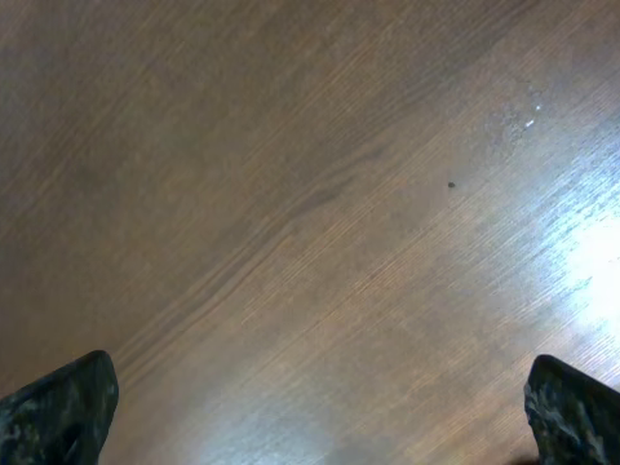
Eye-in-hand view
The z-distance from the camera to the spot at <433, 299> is thirty-six centimetres.
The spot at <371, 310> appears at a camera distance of thirty-seven centimetres.
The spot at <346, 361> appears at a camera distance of thirty-eight centimetres.
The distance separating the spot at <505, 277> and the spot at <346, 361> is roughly sixteen centimetres.
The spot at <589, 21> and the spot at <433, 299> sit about twenty-four centimetres from each other.
